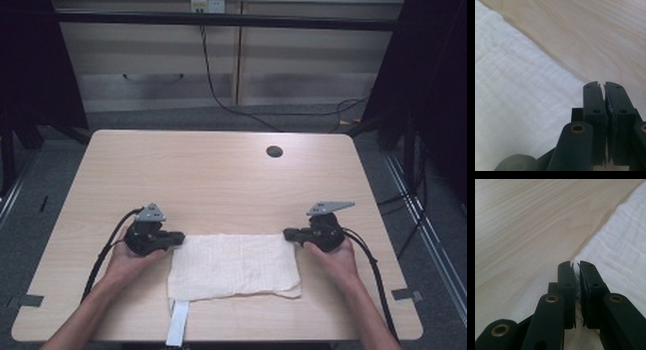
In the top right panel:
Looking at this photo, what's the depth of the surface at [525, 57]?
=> About 17.0 cm from the camera.
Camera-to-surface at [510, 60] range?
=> The surface at [510, 60] sits about 17.3 cm away.
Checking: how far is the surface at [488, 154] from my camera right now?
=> 13.2 cm from the camera.
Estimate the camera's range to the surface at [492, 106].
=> Estimated at 15.2 cm.
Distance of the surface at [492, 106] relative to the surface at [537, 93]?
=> Roughly 3.6 cm in a straight line.
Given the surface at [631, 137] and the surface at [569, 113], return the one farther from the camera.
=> Looks like the surface at [569, 113].
